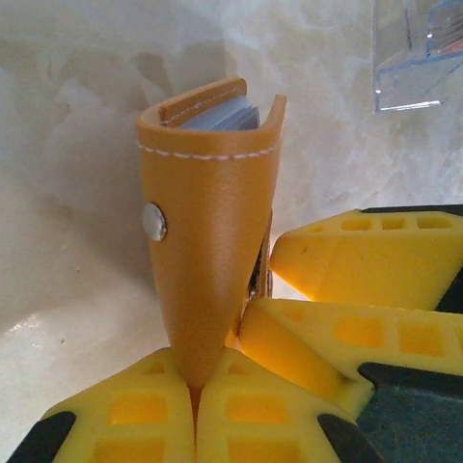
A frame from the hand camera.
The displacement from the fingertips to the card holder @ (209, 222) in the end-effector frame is 0 cm to the right, 5 cm up and 1 cm back.
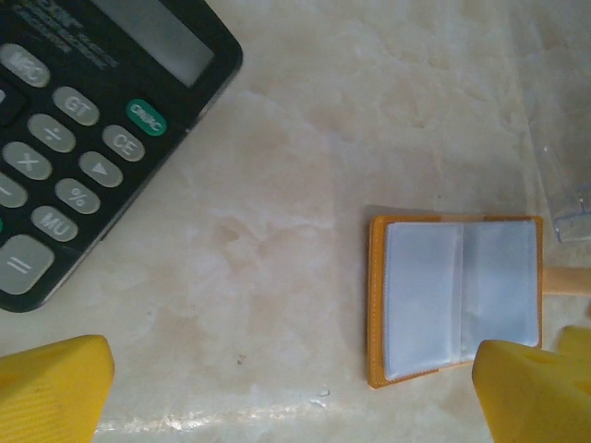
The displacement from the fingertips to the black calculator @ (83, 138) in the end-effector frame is 8 cm to the left, 4 cm up and 7 cm forward.
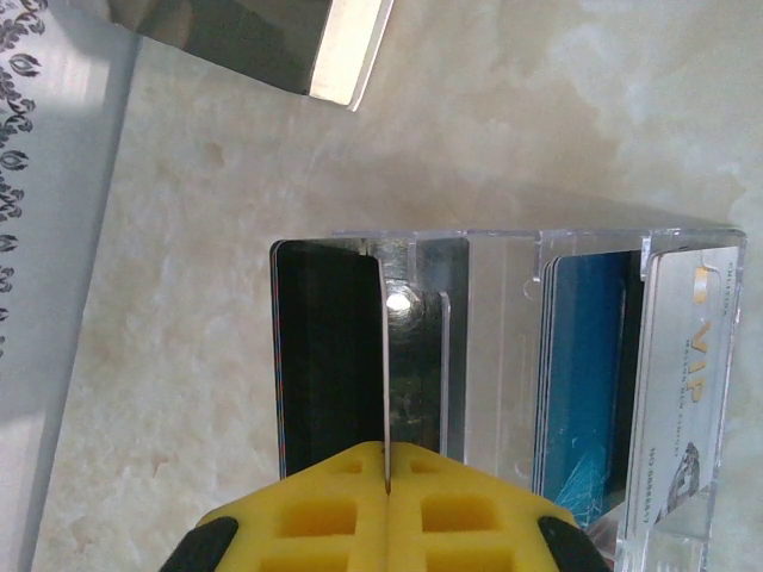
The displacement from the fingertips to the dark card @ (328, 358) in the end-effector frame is 1 cm to the left, 1 cm up and 3 cm forward.
